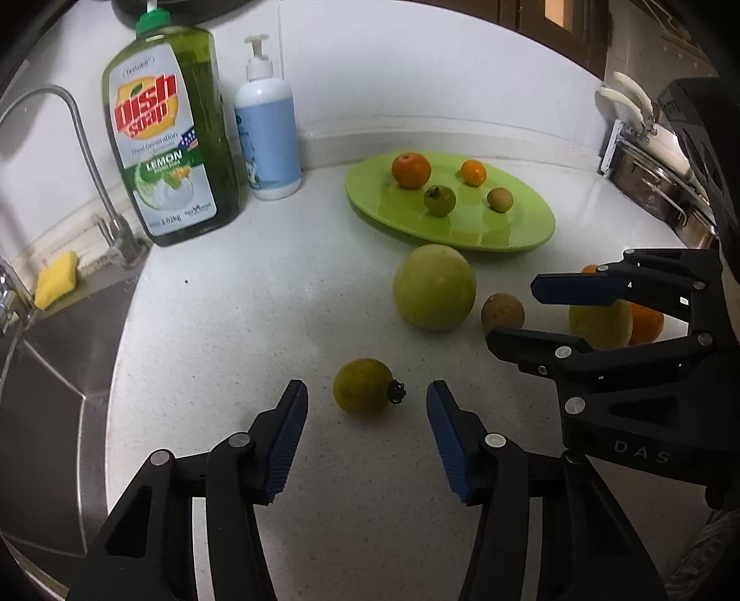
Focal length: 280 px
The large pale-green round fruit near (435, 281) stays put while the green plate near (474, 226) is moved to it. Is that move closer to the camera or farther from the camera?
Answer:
closer
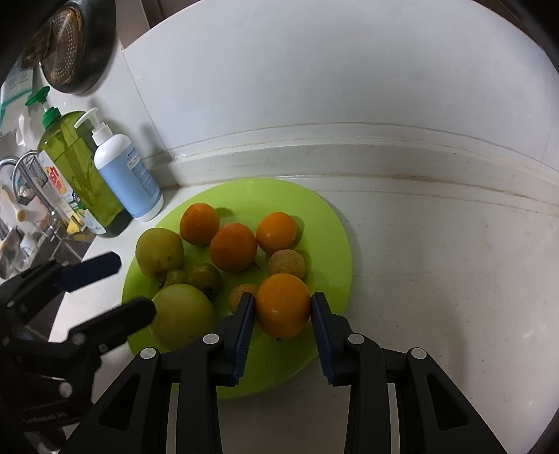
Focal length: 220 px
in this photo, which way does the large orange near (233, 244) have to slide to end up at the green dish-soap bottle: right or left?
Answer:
left
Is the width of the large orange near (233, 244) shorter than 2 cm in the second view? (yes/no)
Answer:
no
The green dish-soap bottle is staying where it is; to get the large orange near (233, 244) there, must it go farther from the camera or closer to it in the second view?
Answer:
farther
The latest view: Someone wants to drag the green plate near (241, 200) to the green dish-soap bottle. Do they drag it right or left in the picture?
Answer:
left
